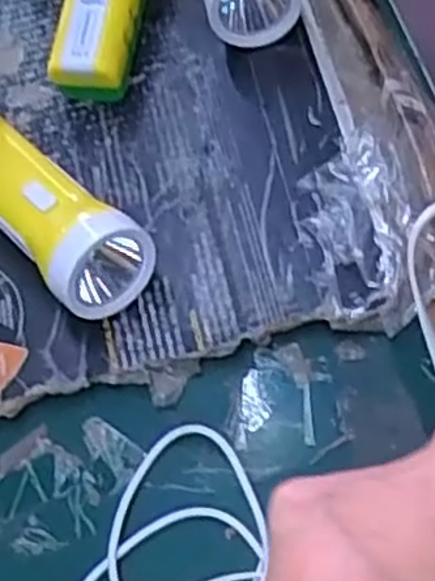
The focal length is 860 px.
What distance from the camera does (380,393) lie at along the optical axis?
16.59 inches

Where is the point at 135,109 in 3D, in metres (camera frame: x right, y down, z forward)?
(-0.047, -0.105, 0.525)

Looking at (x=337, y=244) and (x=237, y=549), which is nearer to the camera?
(x=237, y=549)

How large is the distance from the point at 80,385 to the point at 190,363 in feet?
0.19

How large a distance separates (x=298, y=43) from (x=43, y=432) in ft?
0.87

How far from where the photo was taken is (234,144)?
49.2cm

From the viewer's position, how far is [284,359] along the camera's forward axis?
0.44 metres

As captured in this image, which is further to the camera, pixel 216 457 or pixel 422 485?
pixel 216 457

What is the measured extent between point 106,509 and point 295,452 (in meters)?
0.10

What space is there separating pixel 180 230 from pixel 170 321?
5.4 centimetres

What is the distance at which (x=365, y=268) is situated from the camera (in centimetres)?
44.1

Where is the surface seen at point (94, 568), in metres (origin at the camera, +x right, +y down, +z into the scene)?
(-0.059, 0.132, 0.406)

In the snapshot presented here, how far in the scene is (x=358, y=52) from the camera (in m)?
0.51

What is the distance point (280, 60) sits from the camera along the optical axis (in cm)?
51.8

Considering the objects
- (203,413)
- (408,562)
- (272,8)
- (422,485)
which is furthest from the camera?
(272,8)

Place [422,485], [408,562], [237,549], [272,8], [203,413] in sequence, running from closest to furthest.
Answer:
[408,562] < [422,485] < [237,549] < [203,413] < [272,8]

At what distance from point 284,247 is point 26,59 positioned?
0.702 feet

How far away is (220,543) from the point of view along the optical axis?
399 millimetres

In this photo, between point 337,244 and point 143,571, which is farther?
point 337,244

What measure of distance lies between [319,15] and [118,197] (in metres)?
0.17

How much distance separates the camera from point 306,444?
1.374 feet

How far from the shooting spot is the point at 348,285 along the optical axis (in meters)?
0.44

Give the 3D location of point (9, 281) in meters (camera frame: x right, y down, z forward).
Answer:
(-0.111, -0.004, 0.483)
